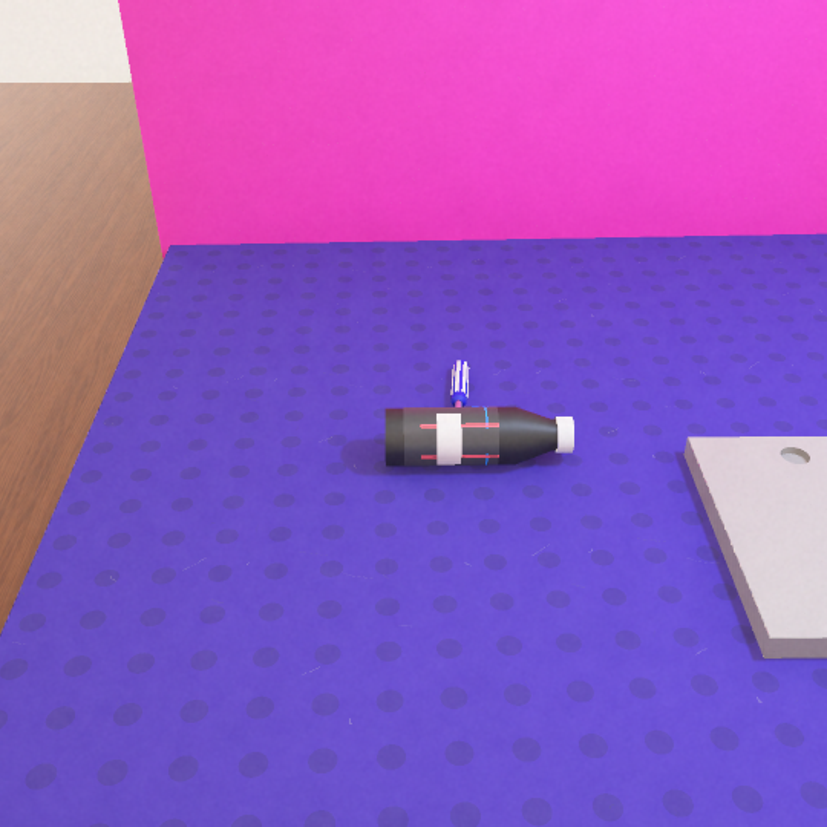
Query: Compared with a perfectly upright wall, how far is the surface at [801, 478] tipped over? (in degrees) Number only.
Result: 90
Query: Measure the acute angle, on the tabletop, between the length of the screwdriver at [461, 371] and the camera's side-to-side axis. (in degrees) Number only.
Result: 86
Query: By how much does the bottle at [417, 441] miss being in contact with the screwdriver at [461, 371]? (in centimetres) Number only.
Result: 0.9
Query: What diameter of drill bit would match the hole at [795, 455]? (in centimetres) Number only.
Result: 2.3
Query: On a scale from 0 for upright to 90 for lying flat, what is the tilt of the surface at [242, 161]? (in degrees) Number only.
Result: 0
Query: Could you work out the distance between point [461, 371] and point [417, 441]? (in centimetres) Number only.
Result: 14.7
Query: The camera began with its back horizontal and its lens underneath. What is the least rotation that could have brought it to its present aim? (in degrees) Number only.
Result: 56
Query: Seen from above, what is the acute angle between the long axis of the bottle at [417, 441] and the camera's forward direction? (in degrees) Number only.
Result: 90
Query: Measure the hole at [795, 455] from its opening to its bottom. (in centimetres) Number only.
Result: 0.7
